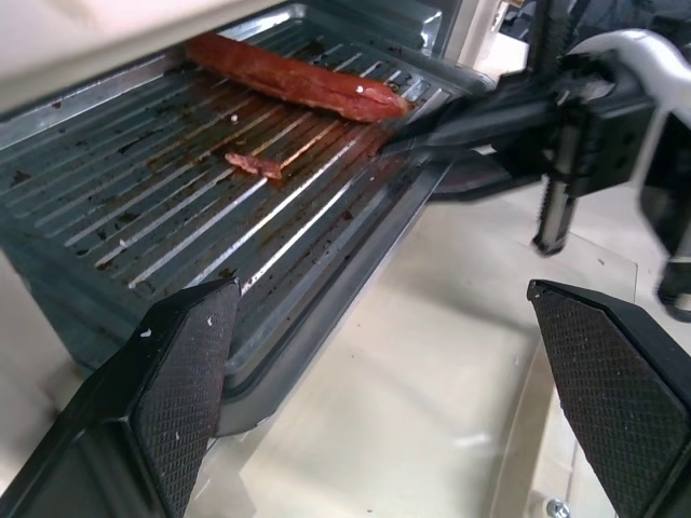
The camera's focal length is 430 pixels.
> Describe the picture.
A close-up shows a black robot gripper near a greasy, ridged dark tray holding a reddish sausage and a small scrap of food, with pale surfaces around it and black finger pads in the foreground.
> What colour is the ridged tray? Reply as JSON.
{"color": "dark grey"}
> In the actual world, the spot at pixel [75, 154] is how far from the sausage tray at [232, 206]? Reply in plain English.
In the real scene, the spot at pixel [75, 154] and the sausage tray at [232, 206] are separated by 7.4 centimetres, point to point.
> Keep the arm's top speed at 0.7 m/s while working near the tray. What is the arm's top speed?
The arm's top speed is 0.7 m/s.
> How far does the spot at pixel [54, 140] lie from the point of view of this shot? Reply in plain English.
Looking through the camera, the spot at pixel [54, 140] is about 18.2 centimetres away.
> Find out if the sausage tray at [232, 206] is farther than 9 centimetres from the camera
yes
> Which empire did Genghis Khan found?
The Mongol Empire
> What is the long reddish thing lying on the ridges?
It looks like a sausage.
